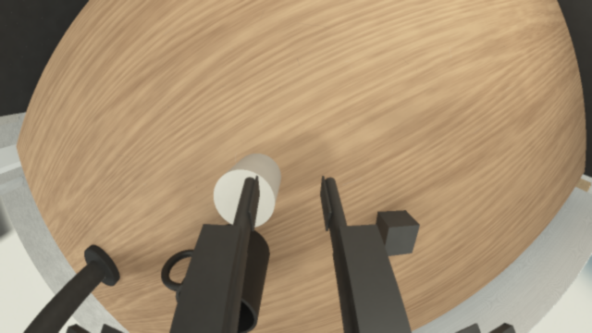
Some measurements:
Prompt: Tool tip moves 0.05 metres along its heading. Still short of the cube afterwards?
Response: no

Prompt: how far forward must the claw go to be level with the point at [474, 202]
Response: roughly 0.068 metres

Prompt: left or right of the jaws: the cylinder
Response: left

